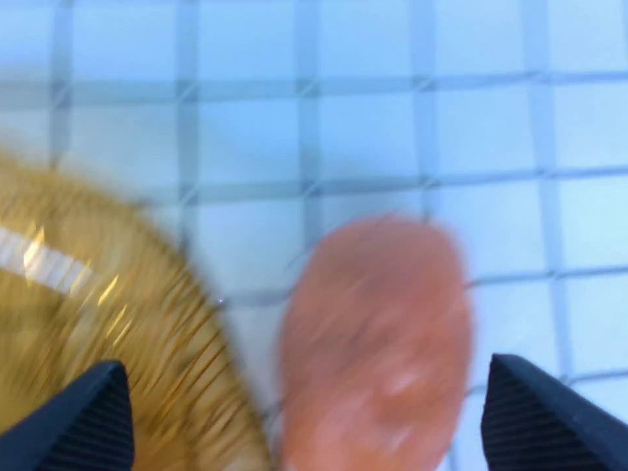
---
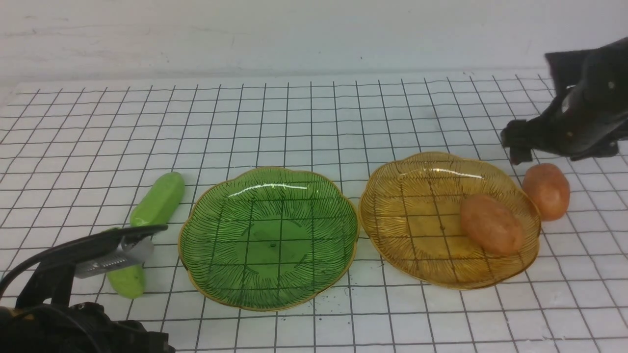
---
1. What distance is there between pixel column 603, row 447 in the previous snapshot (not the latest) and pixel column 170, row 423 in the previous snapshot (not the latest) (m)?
Approx. 0.16 metres
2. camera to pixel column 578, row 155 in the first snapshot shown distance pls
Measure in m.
Approx. 0.25 metres
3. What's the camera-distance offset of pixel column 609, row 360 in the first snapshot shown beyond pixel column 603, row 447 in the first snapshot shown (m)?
Approx. 0.16 metres
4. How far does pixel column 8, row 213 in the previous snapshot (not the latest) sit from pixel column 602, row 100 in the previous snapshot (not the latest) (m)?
Approx. 0.24 metres
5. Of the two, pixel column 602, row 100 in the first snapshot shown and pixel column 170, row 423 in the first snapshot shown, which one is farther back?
Pixel column 602, row 100 in the first snapshot shown
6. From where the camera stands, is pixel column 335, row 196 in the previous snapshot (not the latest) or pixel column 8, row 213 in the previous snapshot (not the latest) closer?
Pixel column 8, row 213 in the previous snapshot (not the latest)
